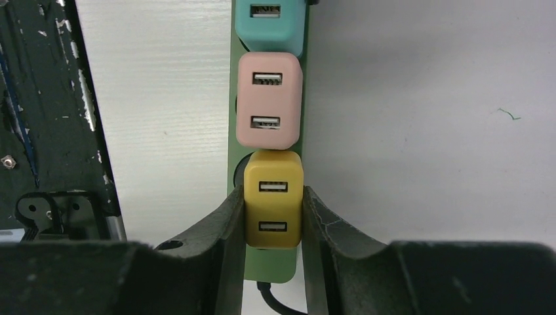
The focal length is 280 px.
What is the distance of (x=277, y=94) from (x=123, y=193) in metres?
0.193

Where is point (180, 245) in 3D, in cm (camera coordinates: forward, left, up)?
(7.3, 2.5, -2.2)

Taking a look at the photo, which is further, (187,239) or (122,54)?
(122,54)

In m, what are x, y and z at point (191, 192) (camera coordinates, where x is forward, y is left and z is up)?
(0.236, 0.071, -0.028)

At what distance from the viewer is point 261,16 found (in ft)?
0.359

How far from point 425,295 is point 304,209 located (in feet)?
0.280

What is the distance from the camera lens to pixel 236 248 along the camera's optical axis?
87 millimetres

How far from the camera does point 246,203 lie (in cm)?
12.0

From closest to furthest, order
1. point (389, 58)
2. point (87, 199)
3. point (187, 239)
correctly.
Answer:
1. point (187, 239)
2. point (389, 58)
3. point (87, 199)

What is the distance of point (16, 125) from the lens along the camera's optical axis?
226 millimetres

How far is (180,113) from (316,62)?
10.9 cm

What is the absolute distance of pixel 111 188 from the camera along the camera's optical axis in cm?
24.1

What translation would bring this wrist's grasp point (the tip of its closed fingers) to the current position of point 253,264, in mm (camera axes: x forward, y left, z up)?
(9, 11, -43)

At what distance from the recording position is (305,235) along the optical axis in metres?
0.096

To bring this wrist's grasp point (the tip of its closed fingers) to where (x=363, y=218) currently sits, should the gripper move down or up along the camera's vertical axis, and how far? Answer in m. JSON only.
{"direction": "down", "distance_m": 0.032}

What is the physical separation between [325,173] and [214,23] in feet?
0.449

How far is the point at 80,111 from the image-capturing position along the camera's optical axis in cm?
22.3

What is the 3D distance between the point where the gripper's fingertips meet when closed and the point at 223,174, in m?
0.090

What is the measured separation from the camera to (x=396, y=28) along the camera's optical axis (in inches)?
7.52

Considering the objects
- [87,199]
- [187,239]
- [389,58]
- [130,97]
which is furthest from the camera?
[87,199]

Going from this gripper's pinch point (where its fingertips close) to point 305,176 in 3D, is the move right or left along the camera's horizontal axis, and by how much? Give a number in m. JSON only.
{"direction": "right", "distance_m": 0.025}

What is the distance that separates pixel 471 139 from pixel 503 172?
0.037 metres

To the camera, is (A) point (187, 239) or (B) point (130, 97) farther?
(B) point (130, 97)

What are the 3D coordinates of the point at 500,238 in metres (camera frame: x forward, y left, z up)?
(0.226, -0.181, -0.064)

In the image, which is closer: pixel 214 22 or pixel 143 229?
pixel 214 22

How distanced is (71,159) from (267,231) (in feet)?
0.666

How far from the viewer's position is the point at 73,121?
0.740ft
